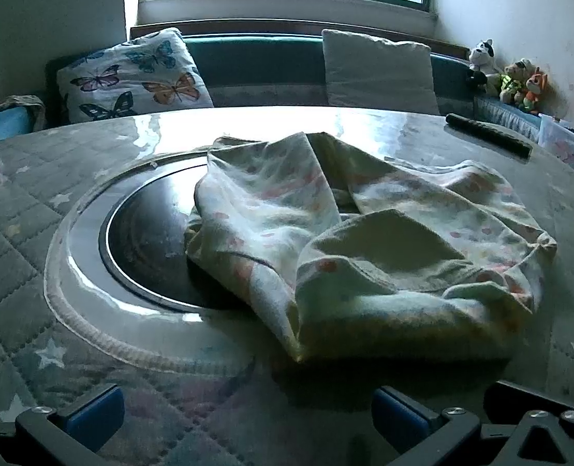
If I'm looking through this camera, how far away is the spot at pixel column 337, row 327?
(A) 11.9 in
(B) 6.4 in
B

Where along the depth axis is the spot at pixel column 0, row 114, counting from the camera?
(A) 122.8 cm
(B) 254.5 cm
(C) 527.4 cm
A

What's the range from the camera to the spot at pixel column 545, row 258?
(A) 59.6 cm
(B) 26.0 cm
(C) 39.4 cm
B

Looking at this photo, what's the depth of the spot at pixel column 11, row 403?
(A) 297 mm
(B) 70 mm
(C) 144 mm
C

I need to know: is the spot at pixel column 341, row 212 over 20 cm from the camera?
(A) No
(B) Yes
B

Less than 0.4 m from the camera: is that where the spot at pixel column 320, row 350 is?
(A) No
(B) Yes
B

